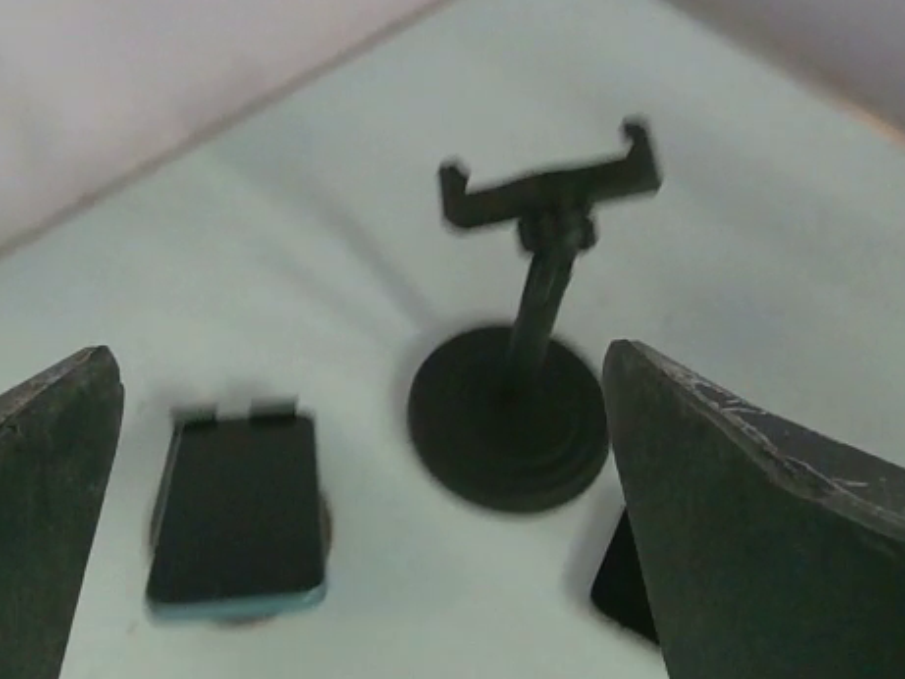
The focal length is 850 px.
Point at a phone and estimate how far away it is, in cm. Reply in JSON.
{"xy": [236, 570], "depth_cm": 33.5}
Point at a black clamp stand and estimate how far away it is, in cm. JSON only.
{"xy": [509, 430], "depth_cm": 45.3}
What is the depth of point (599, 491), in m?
0.449
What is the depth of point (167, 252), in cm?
54.3
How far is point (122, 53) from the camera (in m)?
0.528
